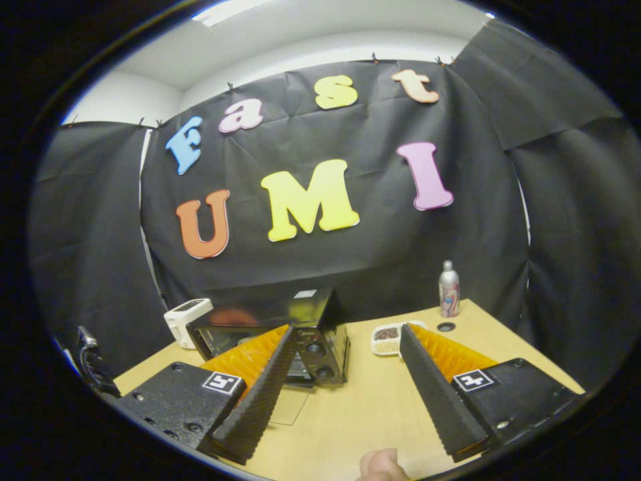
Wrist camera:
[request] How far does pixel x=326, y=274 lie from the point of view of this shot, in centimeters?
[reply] about 80.1cm
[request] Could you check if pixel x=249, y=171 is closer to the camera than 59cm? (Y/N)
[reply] N
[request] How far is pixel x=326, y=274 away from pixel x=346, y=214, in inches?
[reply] about 10.5in
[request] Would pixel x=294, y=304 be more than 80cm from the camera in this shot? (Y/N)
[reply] N
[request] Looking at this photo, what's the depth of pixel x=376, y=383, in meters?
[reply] about 0.340m
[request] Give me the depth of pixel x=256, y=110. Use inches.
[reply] about 33.8in
